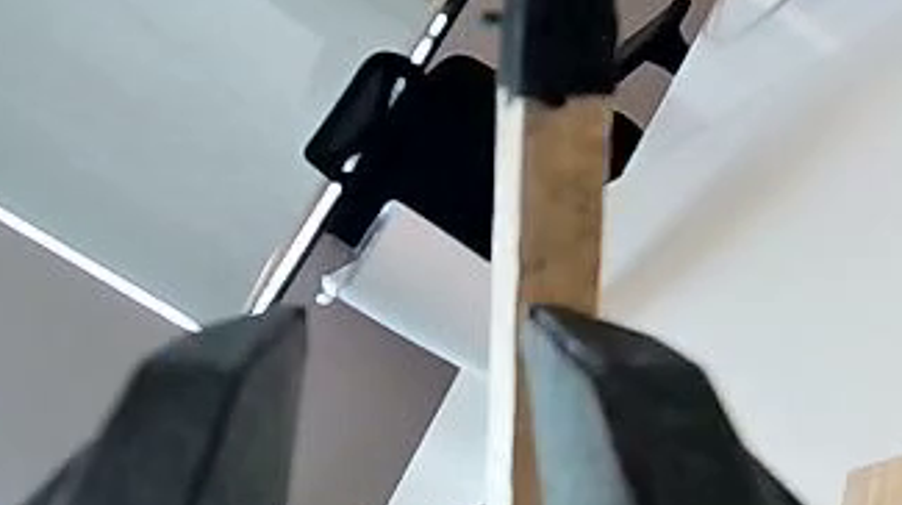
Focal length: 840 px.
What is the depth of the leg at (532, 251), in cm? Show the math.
Real span ≈ 1.3 cm
Endpoints: (492, 250), (600, 255)
Span in the image = √((600 - 492)² + (255 - 250)²) = 108 px
Distance = focal length × real span / span in the image = 840 × 1.3 / 108 = 10.1 cm
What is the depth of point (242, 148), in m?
1.838
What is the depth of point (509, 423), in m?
0.101
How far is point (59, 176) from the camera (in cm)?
172.0
